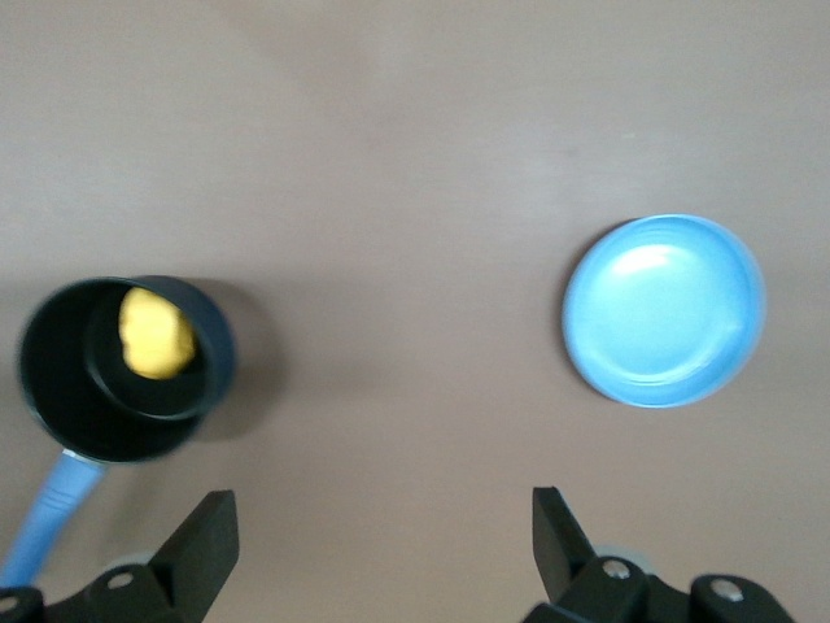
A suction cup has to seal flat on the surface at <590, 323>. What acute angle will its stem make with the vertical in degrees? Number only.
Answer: 20
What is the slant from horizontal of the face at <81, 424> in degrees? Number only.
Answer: 87
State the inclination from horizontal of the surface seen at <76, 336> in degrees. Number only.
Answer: 77
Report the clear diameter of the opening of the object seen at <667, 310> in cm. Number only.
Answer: 18.6
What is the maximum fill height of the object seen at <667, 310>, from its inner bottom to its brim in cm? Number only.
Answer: 1.5
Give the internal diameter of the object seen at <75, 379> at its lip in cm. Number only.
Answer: 16.1
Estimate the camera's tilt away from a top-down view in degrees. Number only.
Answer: 9
